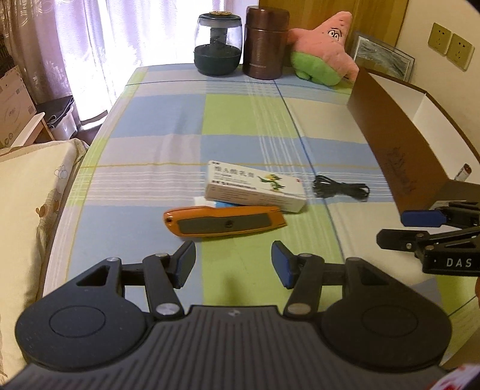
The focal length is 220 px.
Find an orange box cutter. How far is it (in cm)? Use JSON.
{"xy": [225, 223], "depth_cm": 24.7}
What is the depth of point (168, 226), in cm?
23.0
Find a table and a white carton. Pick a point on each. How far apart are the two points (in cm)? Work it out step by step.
Table: at (168, 126), depth ≈ 38.3 cm
White carton: at (255, 186), depth ≈ 25.8 cm
Offset in the image plane ≈ 18.2 cm
Depth offset = 38.3 − 25.8 = 12.5 cm
Total distance = √(offset in the image plane² + depth offset²) = √(18.2² + 12.5²) = 22.1 cm
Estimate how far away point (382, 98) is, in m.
0.329
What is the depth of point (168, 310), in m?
0.060
